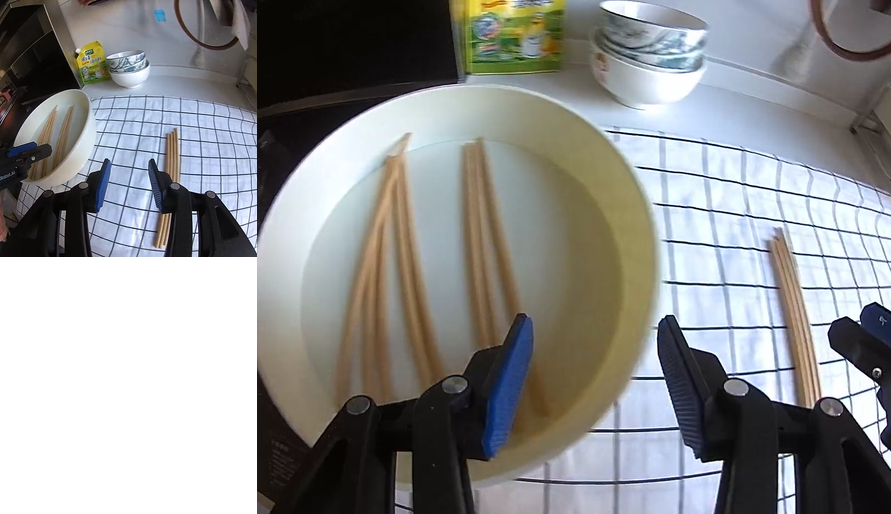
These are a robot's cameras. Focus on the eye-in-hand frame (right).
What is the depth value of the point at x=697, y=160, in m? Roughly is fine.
0.32 m from the camera.
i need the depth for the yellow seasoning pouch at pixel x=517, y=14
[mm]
It's roughly 329 mm from the lens.
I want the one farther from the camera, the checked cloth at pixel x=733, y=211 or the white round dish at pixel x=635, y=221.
The checked cloth is more distant.
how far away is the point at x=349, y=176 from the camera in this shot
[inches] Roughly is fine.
I'd estimate 10 in.
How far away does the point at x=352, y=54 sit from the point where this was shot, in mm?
Somewhere near 302 mm.
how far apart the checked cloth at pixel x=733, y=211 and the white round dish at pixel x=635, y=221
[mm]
About 149 mm.
